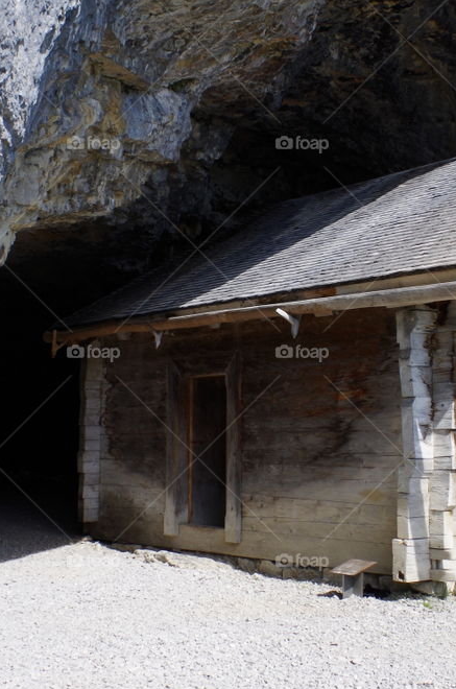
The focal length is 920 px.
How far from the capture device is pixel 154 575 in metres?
10.6

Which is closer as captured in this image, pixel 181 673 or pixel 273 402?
pixel 181 673

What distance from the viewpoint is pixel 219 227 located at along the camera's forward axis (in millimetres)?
15792

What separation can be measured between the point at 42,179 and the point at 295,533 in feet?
15.8

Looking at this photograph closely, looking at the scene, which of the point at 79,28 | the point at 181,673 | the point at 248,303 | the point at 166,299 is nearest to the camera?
the point at 181,673

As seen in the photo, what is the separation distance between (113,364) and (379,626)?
6.34 meters

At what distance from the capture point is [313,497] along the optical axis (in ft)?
33.7

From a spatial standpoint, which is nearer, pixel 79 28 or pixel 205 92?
pixel 79 28

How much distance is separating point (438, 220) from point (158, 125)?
3556 millimetres

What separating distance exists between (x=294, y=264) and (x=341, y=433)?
94.0 inches

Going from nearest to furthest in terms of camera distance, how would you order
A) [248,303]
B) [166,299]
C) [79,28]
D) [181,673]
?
[181,673] → [79,28] → [248,303] → [166,299]

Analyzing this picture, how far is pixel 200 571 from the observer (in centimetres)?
1074

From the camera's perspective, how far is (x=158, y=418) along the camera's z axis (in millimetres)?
12440

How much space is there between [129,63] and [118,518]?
6.18 m

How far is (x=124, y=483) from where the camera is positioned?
12898 millimetres

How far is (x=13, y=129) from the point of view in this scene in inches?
304

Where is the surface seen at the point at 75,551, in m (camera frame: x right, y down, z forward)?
(-1.98, 2.69, 12.20)

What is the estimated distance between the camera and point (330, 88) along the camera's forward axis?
49.0 feet

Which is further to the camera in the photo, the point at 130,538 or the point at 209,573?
the point at 130,538

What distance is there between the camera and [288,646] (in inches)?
303

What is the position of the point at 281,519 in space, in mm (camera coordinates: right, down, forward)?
(601, 1970, 10604)

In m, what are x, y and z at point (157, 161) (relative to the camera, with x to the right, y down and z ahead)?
(-0.92, -2.39, 11.92)

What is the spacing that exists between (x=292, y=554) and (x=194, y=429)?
3.06m
